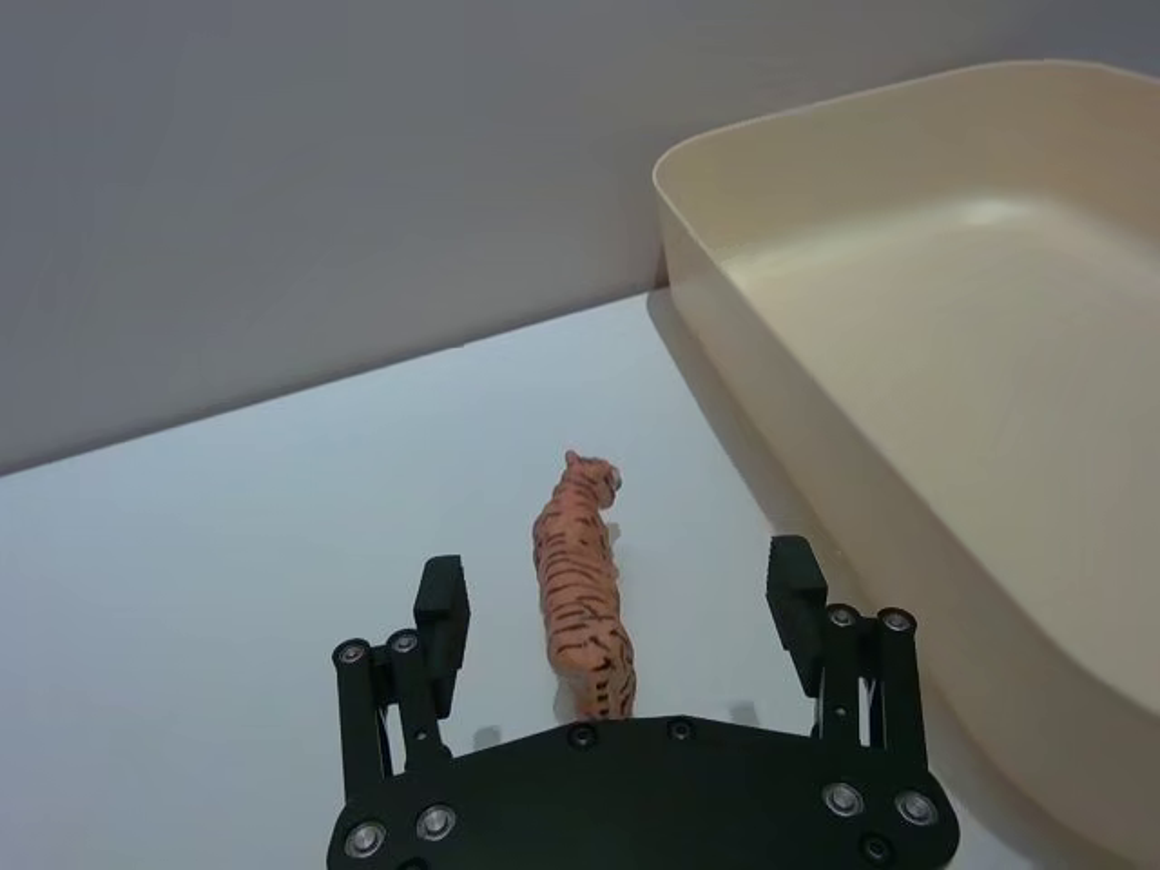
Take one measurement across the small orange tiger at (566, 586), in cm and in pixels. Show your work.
Physical span ≈ 2.5 cm
Edge pixels: (538, 589), (618, 583)
Apparent span = √((618 - 538)² + (589 - 583)²) = 80 px
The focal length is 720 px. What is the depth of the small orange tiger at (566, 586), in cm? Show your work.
Depth = focal length × physical span / apparent span = 720 × 2.5 / 80 = 22.5 cm
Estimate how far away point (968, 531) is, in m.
0.254
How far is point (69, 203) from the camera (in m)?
0.303
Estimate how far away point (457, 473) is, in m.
0.322
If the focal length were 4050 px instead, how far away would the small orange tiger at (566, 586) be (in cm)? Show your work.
Depth = focal length × physical span / apparent span = 4050 × 2.5 / 80 = 126.6 cm
